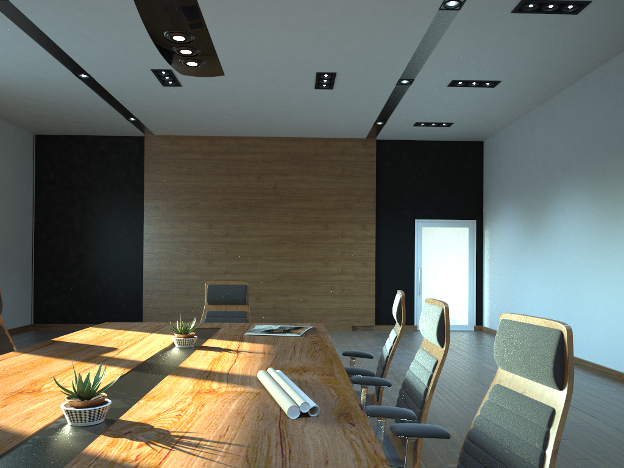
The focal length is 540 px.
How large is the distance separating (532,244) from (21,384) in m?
7.75

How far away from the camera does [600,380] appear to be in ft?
19.9

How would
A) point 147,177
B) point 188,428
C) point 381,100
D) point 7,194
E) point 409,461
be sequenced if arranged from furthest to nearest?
point 147,177 → point 7,194 → point 381,100 → point 409,461 → point 188,428

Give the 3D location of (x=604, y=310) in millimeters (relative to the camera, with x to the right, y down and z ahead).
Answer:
(3478, 612, 6412)

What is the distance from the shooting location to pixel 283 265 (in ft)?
33.9

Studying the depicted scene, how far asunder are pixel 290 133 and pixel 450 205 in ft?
11.2

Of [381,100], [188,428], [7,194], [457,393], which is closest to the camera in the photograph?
[188,428]

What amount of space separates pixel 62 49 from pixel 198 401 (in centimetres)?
567

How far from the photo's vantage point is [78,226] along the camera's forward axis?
10.3 m

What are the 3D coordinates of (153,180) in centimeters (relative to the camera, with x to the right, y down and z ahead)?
(-302, -149, 1027)

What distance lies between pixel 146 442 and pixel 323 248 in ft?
29.3

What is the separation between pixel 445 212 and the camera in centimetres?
1055

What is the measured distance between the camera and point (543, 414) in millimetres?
1651

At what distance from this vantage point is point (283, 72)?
22.5 feet

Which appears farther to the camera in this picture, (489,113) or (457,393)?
(489,113)

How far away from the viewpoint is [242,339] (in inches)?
137

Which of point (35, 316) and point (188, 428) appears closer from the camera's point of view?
point (188, 428)

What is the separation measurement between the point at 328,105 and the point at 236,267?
12.0 feet

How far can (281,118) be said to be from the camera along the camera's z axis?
904 centimetres

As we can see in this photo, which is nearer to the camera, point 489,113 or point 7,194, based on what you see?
point 489,113

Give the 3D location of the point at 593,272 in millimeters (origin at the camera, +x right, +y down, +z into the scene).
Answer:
(3474, 170, 6668)

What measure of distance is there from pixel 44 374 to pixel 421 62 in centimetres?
560

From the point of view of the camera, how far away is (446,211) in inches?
415
